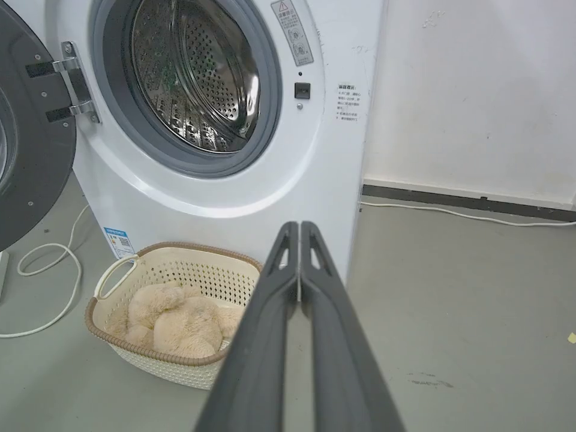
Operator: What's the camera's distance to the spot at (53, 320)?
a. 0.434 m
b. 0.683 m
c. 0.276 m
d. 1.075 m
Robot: b. 0.683 m
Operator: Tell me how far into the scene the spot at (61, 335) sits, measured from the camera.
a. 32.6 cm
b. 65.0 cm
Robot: b. 65.0 cm
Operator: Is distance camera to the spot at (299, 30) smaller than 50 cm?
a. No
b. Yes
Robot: b. Yes
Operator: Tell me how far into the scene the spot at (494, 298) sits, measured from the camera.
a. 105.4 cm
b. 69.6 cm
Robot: b. 69.6 cm
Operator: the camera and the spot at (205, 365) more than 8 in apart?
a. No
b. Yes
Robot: b. Yes
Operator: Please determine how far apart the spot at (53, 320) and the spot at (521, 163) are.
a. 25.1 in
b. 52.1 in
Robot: b. 52.1 in
